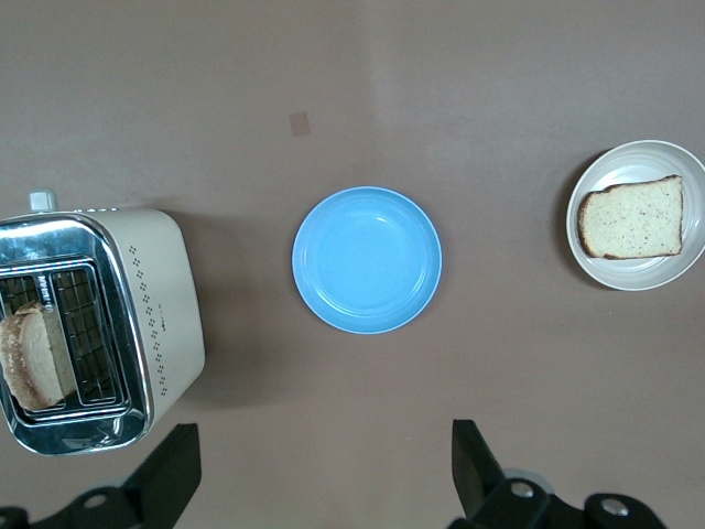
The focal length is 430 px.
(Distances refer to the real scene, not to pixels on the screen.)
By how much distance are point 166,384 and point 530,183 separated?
521 millimetres

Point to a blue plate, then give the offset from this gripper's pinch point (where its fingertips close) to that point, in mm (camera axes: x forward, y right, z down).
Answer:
(367, 259), offset (420, 26, -75)

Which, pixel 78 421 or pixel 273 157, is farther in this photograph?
pixel 273 157

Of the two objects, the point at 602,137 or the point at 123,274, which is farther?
the point at 602,137

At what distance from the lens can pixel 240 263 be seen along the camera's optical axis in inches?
23.37

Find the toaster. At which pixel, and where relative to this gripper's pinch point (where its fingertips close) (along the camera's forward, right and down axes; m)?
[160,298], offset (0.316, -0.210, -0.030)

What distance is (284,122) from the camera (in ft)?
1.846

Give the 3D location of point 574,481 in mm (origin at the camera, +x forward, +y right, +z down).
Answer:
(650, 336, 326)

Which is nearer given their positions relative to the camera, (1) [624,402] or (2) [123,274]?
(2) [123,274]

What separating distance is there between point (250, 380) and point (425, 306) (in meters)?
0.276

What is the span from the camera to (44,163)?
0.570 meters

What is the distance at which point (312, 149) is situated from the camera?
22.39 inches

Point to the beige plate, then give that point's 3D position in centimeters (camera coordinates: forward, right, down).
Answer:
(600, 265), at (58.3, 33.7, -0.6)

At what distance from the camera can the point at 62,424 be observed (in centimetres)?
43.6

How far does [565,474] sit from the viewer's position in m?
0.648

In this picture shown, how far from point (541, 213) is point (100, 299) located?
0.543 meters

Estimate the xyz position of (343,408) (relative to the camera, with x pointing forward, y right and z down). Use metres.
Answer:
(0.630, -0.019, 0.205)

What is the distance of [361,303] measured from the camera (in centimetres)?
59.5

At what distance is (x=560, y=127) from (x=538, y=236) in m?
0.147

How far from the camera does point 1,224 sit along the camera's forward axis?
0.405m
